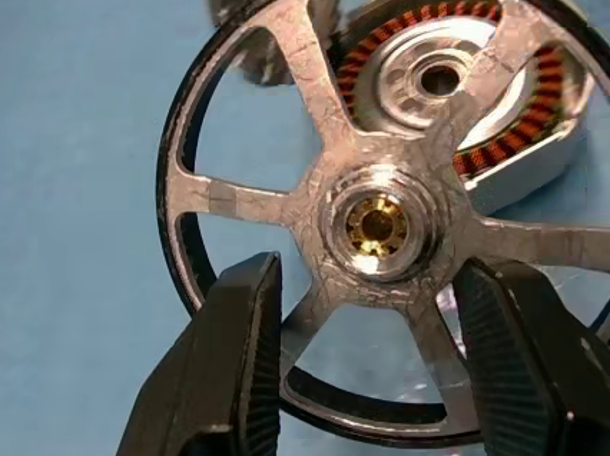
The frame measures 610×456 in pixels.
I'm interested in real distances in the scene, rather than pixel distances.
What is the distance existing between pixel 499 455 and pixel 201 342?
0.045 metres

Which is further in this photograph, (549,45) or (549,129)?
(549,129)

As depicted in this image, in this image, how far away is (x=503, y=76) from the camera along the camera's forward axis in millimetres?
88

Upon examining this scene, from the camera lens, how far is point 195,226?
0.108m

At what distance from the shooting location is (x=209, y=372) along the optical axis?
2.71 inches

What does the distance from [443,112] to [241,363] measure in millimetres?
51

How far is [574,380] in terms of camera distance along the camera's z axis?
6.5 cm

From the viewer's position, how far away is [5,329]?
0.732 feet

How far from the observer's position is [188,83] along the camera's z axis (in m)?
0.097

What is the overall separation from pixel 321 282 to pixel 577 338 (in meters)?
0.042

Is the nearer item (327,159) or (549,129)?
(327,159)

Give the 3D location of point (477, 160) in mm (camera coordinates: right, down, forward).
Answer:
(50, -19, 162)

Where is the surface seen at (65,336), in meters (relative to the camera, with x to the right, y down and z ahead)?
(-0.088, 0.040, 0.213)

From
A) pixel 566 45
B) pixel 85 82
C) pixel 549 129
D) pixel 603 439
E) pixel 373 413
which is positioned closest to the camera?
pixel 603 439

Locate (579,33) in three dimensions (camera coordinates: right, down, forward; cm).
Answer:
(4.1, -2.9, 8.2)

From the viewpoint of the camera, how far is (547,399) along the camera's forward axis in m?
0.064

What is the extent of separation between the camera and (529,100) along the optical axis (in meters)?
0.165

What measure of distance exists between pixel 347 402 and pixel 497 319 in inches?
1.58

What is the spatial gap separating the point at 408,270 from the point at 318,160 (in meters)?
0.024

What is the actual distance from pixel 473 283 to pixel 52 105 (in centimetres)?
25.7

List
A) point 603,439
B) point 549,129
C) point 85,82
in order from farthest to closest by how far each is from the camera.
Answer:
point 85,82 → point 549,129 → point 603,439

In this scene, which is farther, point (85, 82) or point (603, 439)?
point (85, 82)

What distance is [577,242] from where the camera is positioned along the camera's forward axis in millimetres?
88
